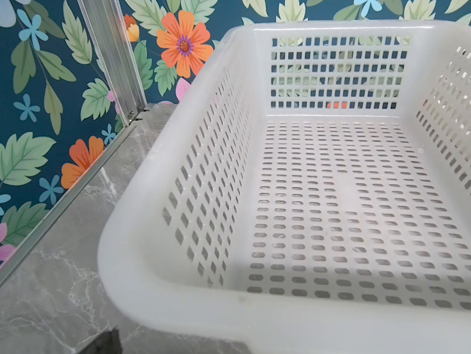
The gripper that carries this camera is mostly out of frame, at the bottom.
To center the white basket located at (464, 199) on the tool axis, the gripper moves 7.2 inches to the right and 1.1 inches down.
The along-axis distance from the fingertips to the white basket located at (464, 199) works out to 5.9 inches.
